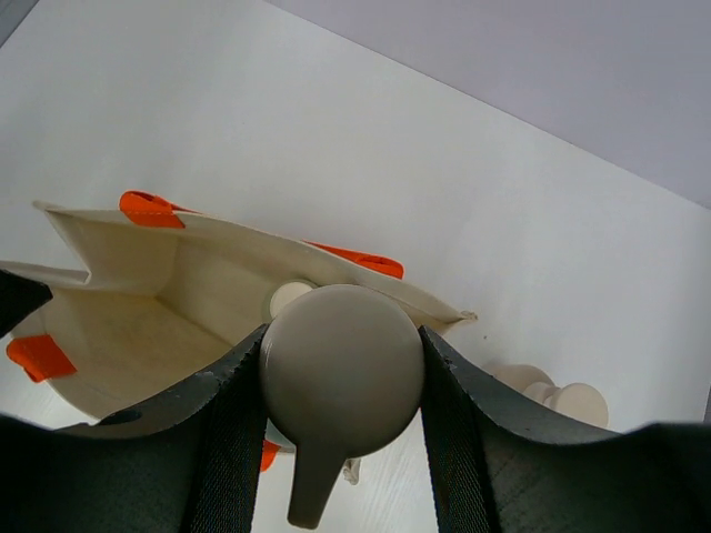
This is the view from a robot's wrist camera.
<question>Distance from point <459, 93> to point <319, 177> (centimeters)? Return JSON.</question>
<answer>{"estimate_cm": 26.3}</answer>
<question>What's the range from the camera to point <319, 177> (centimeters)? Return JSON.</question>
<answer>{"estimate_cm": 61.1}</answer>
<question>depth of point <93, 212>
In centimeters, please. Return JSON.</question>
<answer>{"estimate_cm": 34.1}</answer>
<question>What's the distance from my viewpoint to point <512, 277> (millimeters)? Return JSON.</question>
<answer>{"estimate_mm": 612}</answer>
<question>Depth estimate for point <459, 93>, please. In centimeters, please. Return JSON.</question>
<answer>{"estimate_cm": 67.2}</answer>
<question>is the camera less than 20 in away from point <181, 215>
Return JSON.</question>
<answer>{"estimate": true}</answer>
